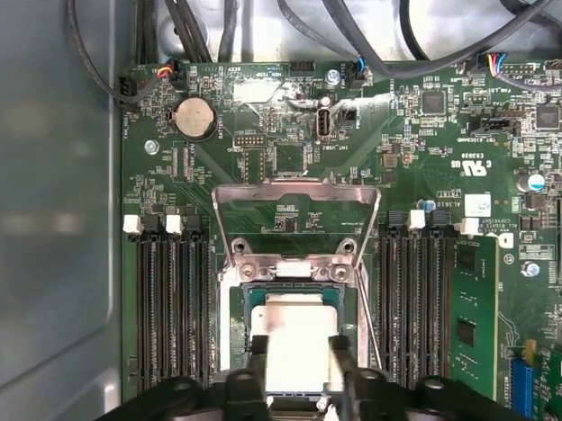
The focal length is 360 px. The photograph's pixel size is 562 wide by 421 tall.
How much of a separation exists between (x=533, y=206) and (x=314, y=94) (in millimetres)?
124

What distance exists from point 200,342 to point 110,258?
6.3 centimetres

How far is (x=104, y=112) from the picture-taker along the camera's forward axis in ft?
0.576

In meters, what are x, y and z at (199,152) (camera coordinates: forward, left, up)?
(0.186, 0.042, 0.030)

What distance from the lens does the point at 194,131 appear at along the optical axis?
0.591 feet

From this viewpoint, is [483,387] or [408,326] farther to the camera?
[408,326]

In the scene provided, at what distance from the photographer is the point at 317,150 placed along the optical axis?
0.606 ft

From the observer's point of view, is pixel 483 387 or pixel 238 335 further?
pixel 238 335

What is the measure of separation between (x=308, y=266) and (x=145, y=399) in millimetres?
99

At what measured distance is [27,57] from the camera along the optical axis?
0.124 metres

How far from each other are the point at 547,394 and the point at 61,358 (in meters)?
0.211

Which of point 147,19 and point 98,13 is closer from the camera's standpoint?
point 98,13

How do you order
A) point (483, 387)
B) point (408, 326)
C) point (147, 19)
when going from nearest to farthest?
1. point (483, 387)
2. point (408, 326)
3. point (147, 19)

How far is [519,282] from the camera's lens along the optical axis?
18.1 cm

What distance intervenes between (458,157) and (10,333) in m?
0.204

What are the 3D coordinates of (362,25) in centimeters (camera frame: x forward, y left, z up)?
(19.9, -4.5, 10.3)

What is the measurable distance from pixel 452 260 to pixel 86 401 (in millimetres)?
184

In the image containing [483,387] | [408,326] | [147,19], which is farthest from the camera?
[147,19]

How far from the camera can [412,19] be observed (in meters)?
0.197

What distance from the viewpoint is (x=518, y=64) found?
0.602 feet

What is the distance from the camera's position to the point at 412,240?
7.03 inches

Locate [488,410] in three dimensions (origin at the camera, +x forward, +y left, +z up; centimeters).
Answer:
(9.2, -5.4, -5.3)

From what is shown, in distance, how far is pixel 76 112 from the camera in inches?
5.98
